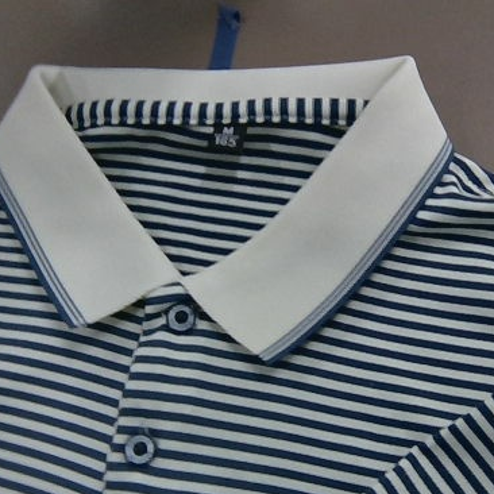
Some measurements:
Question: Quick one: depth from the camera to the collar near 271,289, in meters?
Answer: Approx. 0.236 meters.

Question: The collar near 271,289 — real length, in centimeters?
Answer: Approx. 16.1 centimeters.

